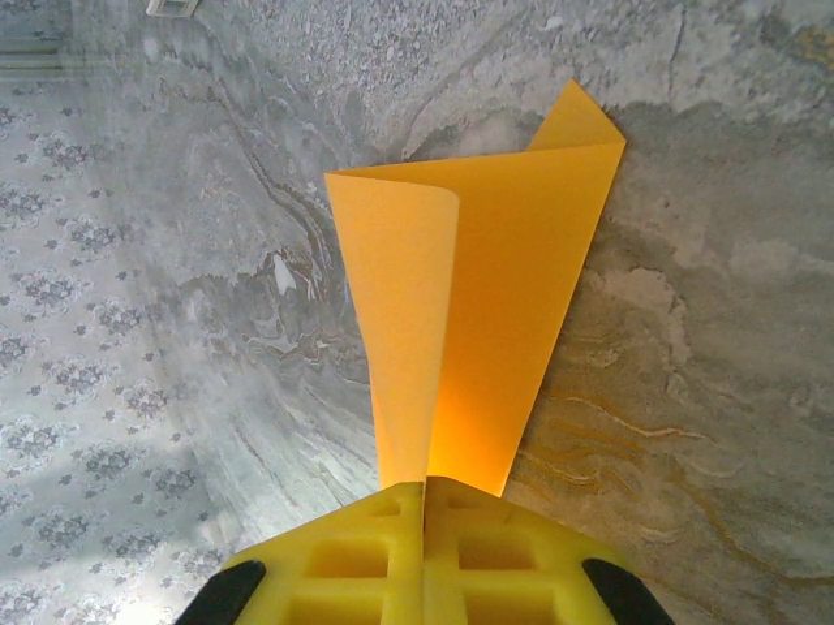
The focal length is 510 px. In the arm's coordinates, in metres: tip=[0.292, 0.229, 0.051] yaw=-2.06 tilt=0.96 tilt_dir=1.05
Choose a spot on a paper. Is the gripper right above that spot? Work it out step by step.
Paper: at (464, 250)
Where the gripper would land: (556, 434)
Gap right in the image ~ -0.019 m
Gap up in the image ~ 0.040 m
Image right, in the arm's axes = (cos(yaw), sin(yaw)) = (cos(-2.06), sin(-2.06)) = (-0.470, -0.883)
Image up, in the arm's axes = (-sin(yaw), cos(yaw)) = (0.883, -0.470)
Move = gap right * image right + gap up * image up = -0.019 * (-0.470, -0.883) + 0.040 * (0.883, -0.470) = (0.044, -0.002) m
Target = tip + move = (0.292, 0.229) + (0.044, -0.002) = (0.336, 0.227) m
Distance to move = sqrt(0.044**2 + (-0.002)**2) = 0.044 m
Lined up (within 0.02 m)? 0.044 >= 0.02, so no
